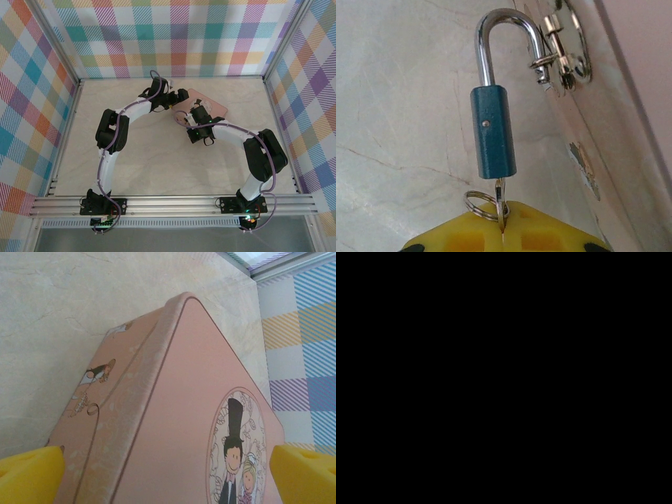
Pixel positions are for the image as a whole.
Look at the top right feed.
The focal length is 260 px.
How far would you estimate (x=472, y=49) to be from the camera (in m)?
0.132

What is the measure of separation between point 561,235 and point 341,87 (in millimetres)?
130

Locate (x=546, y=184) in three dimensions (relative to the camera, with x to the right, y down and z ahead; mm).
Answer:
(22, 30, 132)

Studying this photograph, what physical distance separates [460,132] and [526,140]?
3.4cm

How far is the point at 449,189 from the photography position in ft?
0.437

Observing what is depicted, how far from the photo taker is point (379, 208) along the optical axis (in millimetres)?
134

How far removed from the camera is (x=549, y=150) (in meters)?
0.132

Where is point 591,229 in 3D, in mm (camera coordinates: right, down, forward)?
(45, 53, 133)

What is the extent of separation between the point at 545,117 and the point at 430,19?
0.079 m

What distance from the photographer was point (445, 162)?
0.133 m

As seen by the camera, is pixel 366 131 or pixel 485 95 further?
pixel 366 131

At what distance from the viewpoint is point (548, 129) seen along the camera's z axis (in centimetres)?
13.2

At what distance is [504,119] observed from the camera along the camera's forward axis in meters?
0.070

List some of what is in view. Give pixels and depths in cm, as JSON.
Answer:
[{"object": "thin dark metal key", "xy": [499, 193], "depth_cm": 7.6}, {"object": "small blue-teal padlock", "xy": [493, 131], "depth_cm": 6.9}]

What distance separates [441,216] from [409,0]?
0.115 m

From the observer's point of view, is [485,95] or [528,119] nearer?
[485,95]

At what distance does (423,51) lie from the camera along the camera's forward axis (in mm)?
132
